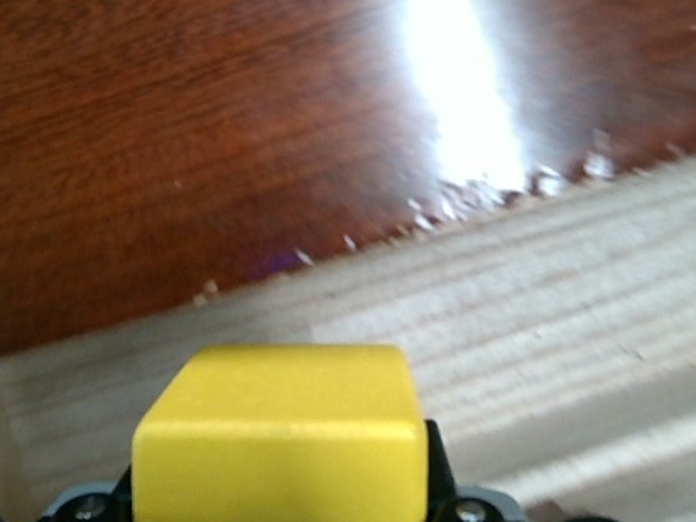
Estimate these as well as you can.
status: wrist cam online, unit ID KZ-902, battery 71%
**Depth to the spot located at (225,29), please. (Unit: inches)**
5.7

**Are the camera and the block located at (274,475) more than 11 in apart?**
No

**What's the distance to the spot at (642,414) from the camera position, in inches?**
8.5

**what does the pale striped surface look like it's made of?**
Light-coloured wood

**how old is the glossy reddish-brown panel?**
Can't tell its age from the photo.

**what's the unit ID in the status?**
The unit ID is KZ-902.

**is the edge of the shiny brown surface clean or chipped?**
It's chipped and ragged along the edge.

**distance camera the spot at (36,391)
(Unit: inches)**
9.1

